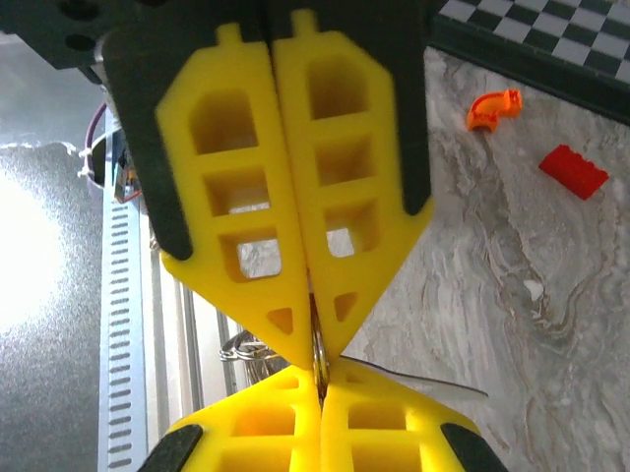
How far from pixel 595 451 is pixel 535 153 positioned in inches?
12.56

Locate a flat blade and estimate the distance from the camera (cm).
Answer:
(423, 378), 34.2 cm

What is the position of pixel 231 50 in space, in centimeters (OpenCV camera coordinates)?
(-1.3, -2.9, 6.1)

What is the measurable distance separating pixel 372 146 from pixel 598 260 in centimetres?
44.0

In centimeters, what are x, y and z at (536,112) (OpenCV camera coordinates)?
(28.8, -16.2, 49.7)

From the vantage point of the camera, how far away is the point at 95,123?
1.513 ft

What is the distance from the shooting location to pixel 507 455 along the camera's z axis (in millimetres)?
314

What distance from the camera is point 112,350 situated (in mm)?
354

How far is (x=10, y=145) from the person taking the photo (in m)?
0.46

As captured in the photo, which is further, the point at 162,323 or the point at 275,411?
the point at 162,323

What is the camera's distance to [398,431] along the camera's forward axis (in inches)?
2.42

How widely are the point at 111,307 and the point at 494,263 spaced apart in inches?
15.26

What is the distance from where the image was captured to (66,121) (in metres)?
0.48

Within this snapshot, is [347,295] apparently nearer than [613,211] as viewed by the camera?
Yes

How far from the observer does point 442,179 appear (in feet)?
1.46

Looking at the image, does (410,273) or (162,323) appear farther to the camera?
(410,273)

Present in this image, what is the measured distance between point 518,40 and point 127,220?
539mm

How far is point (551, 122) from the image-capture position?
490 millimetres
